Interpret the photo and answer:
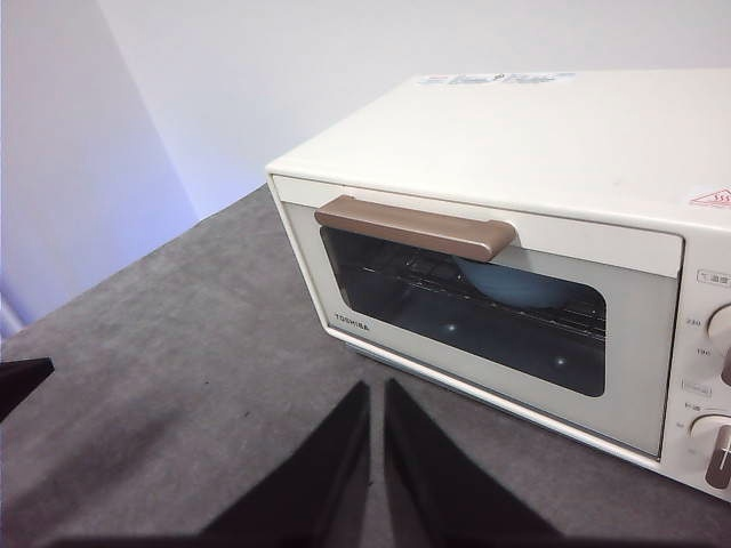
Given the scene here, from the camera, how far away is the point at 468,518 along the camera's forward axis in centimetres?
6.9

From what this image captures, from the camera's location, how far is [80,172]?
1.021 m

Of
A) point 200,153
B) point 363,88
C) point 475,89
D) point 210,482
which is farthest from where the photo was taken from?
point 200,153

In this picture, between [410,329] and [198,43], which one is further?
[198,43]

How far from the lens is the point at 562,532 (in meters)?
0.329

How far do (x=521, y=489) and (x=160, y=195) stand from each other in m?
1.000

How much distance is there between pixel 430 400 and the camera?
0.440 m

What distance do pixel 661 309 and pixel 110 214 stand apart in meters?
1.081

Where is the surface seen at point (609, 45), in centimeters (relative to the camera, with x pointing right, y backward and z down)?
(26.4, -58.2, -25.6)

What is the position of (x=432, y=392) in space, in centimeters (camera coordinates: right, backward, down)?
(5.0, -44.7, 10.4)

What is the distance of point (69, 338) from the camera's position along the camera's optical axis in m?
0.652

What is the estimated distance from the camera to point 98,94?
997 millimetres

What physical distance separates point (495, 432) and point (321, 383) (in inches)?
6.63

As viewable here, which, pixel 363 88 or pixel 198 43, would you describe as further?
pixel 198 43

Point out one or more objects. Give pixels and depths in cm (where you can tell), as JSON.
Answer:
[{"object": "bowl", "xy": [514, 284]}, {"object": "oven", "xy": [548, 138], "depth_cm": 32.9}]

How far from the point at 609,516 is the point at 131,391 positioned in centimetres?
45.6

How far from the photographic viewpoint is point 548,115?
36.1 cm

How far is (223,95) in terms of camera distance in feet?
3.101
